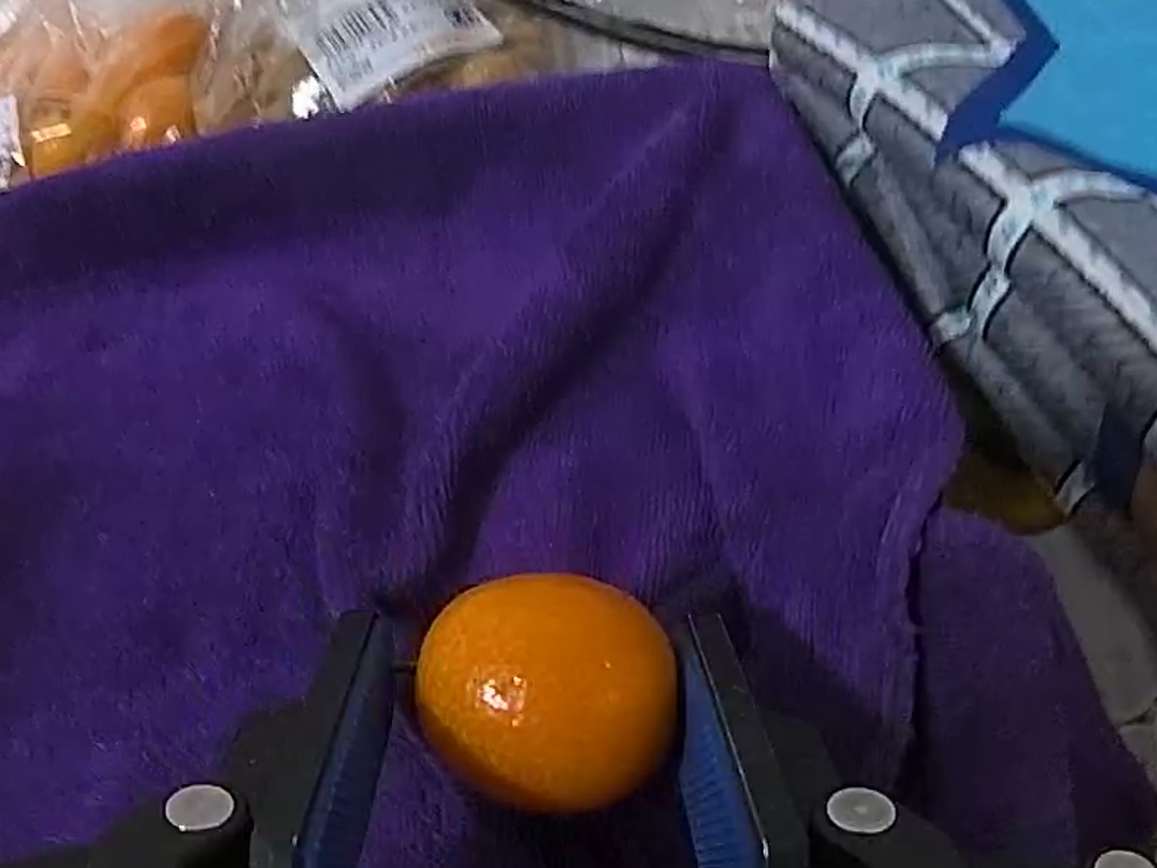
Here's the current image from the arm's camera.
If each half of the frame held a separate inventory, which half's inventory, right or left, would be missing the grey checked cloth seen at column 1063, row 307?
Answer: left
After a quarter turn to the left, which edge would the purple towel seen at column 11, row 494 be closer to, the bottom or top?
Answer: bottom
